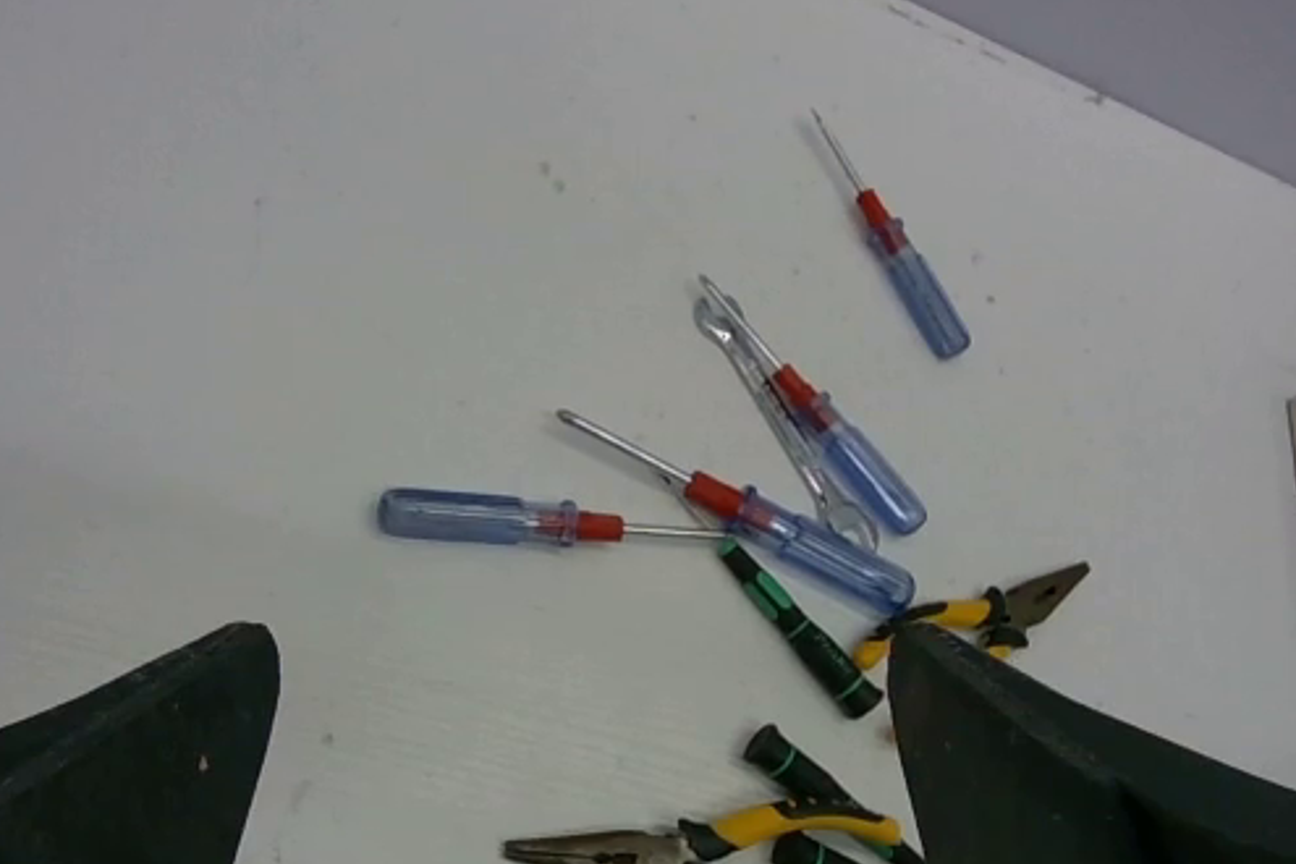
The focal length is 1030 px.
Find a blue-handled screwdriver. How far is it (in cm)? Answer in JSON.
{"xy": [917, 286], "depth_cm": 55.0}
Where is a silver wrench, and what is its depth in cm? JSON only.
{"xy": [836, 509], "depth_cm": 49.4}
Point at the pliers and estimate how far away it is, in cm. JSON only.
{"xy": [998, 613], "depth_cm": 49.7}
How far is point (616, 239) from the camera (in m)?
0.500
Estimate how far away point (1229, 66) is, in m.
0.658
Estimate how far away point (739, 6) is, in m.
0.583
